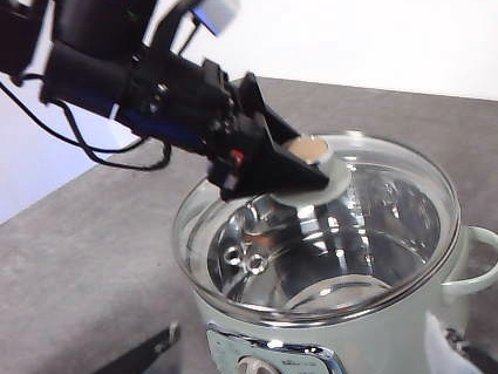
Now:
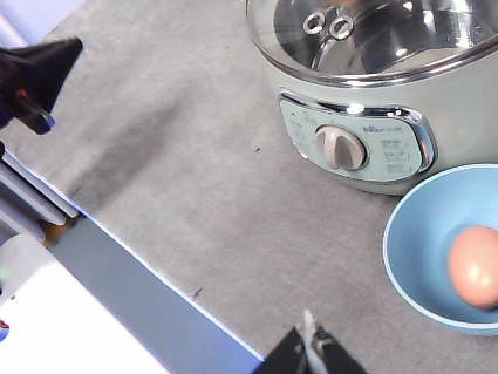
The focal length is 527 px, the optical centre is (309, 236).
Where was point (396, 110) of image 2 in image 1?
[311, 348]
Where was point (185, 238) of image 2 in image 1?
out of view
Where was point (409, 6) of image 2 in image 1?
[322, 245]
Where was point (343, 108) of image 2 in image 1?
[265, 343]
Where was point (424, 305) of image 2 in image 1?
out of view
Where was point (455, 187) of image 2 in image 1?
out of view
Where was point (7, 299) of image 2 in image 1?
out of view
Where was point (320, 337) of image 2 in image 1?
on the gripper
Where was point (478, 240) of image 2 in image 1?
out of view
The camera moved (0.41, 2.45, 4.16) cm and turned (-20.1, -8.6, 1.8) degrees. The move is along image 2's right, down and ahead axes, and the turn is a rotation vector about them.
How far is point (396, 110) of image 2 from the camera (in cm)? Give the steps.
Match in image 1: (311, 348)
Lens distortion: small
Corrected for the turn = (311, 348) rotated by (20.1, 8.6, -1.8) degrees = (392, 159)
Shift in y = 159 - 110 = 49 px
Pixels from centre = 159 - 236 = -77 px
Depth = (focal length * move down - pixels from centre * move ahead) / shift = (527 * 2.45 - (-77) * 4.16) / 49 = (1291.15 - (-320.32)) / 49 = 1611.47 / 49 = 32.9 cm
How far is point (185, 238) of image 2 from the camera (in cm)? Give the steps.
Match in image 1: out of view, so can't triangulate
Depth by eye ≈ 48.4 cm
